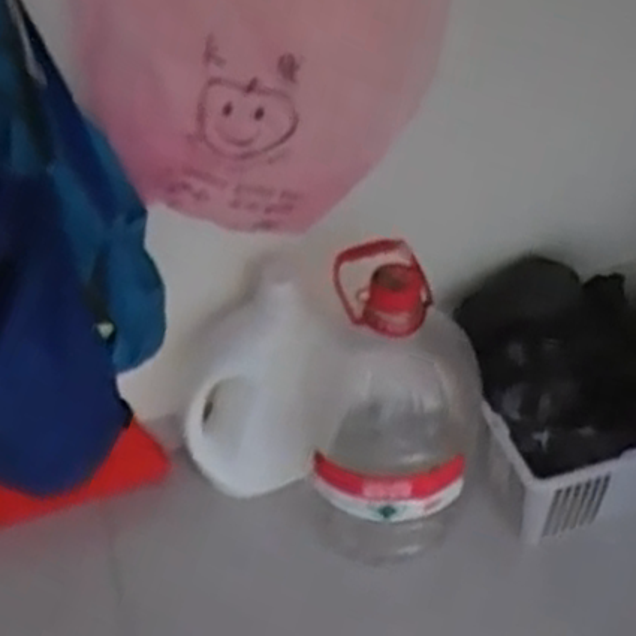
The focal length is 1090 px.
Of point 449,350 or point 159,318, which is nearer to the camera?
point 159,318

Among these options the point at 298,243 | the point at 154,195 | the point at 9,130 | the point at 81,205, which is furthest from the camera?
the point at 298,243

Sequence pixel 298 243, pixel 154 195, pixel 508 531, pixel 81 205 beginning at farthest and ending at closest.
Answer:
pixel 508 531 → pixel 298 243 → pixel 154 195 → pixel 81 205

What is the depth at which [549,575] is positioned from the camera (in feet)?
5.114

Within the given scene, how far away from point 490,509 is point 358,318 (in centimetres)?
40.4

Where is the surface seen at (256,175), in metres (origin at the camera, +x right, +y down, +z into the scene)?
(-0.068, -0.160, 1.229)

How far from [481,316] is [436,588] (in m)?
0.400

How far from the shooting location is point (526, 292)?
1.577 m

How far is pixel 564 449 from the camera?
1428 millimetres

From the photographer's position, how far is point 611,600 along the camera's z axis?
1.531m

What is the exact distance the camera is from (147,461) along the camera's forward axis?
1.533 m

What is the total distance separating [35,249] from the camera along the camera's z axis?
100.9 cm

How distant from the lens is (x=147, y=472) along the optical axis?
5.047 ft

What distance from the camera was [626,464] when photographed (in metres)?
1.386

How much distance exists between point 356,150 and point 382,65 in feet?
0.358

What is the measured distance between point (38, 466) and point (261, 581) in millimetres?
490

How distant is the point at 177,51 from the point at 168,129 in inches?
3.25

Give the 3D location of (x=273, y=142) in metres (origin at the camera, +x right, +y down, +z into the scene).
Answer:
(-0.049, -0.192, 1.195)

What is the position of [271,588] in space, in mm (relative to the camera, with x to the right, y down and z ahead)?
(-64, 376, 1533)

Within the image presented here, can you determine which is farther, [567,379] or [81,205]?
[567,379]

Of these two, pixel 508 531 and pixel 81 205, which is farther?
pixel 508 531

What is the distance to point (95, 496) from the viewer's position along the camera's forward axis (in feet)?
5.086

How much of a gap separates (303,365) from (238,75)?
444mm
